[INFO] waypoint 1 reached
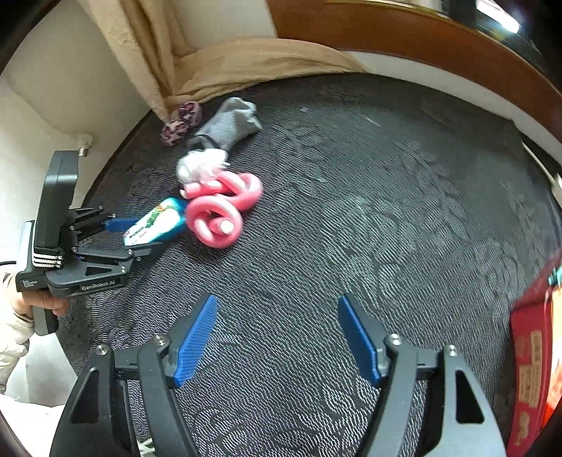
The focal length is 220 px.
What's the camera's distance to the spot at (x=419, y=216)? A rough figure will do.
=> roughly 17 centimeters
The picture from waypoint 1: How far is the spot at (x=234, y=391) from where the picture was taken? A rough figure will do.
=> roughly 14 centimeters
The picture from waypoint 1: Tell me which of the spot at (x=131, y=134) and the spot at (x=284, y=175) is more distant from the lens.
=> the spot at (x=131, y=134)
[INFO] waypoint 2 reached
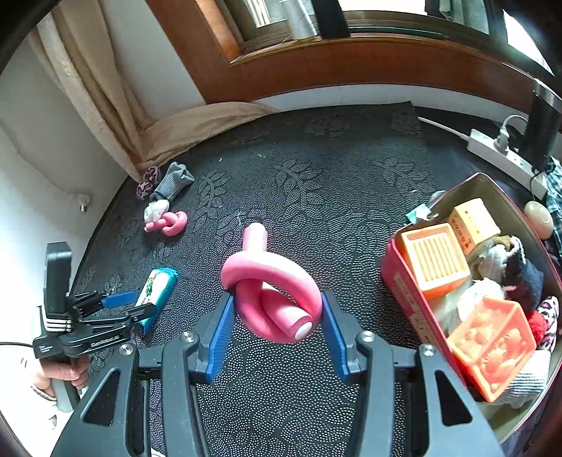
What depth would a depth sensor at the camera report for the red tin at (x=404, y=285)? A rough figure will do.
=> roughly 15 centimeters
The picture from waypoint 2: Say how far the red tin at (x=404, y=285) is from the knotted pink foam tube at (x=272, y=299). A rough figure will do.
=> roughly 12 centimeters
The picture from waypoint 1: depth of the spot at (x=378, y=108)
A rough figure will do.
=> roughly 23 centimeters
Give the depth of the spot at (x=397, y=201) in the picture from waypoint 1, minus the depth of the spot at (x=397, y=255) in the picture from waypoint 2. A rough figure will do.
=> 3 centimeters
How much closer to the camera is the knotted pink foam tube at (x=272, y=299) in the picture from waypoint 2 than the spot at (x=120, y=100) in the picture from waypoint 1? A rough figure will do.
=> 24 centimeters
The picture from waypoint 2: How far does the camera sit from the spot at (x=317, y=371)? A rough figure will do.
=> roughly 17 centimeters
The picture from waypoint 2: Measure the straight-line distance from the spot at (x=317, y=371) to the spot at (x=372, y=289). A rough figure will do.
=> roughly 10 centimeters
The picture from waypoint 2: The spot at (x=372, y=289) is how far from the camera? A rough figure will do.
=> roughly 20 centimeters
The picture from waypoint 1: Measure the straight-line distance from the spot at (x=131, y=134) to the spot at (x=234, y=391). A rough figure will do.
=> roughly 58 centimeters
